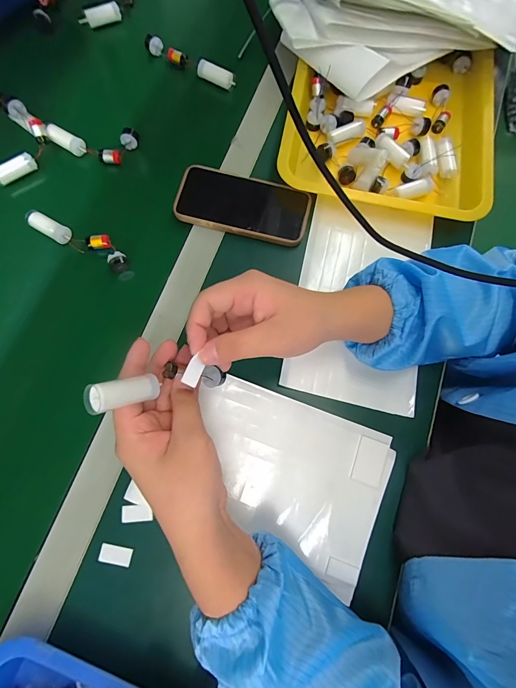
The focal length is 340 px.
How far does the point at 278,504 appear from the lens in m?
0.34

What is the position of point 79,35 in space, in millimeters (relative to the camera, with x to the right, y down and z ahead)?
(-274, -473, 506)

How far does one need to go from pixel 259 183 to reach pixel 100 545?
0.44 m

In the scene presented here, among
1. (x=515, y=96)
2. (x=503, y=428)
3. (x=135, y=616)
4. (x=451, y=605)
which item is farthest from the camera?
(x=515, y=96)

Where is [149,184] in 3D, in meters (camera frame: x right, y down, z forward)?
(-0.156, -0.227, 0.476)

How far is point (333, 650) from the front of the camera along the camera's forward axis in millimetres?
251

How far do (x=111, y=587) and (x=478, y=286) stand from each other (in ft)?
1.46

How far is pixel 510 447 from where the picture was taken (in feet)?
0.88

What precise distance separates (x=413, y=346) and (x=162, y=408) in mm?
242

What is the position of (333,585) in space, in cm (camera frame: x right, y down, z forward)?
(7.1, 22.9, 32.7)

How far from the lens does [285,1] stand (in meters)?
0.47

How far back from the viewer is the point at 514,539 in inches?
9.08

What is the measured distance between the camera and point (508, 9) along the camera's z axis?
445 millimetres

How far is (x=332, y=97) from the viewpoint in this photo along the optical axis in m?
0.45

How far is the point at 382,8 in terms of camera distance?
0.41m

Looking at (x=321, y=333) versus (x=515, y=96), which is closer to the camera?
(x=321, y=333)

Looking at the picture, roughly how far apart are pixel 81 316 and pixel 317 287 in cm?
40.7

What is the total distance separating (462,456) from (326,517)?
0.14 metres

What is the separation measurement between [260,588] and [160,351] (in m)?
0.20

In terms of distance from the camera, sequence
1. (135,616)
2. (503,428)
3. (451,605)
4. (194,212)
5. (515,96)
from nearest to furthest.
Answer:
(451,605) → (503,428) → (135,616) → (194,212) → (515,96)

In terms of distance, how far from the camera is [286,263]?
0.42 m

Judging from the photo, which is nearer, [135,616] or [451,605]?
[451,605]

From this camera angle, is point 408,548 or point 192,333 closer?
point 192,333
